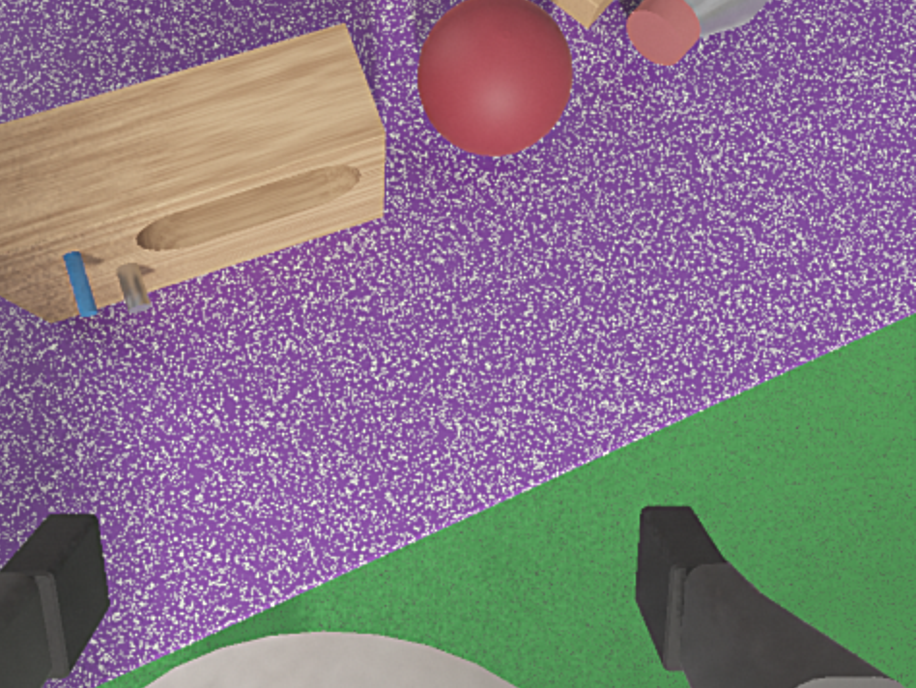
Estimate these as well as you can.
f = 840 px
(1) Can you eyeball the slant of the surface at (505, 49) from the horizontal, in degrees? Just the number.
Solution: 9
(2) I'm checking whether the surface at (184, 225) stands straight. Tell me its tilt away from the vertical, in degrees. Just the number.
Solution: 82
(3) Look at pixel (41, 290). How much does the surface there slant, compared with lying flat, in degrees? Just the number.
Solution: 90
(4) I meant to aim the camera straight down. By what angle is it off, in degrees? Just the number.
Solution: 12
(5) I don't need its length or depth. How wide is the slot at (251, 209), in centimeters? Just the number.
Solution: 3.8
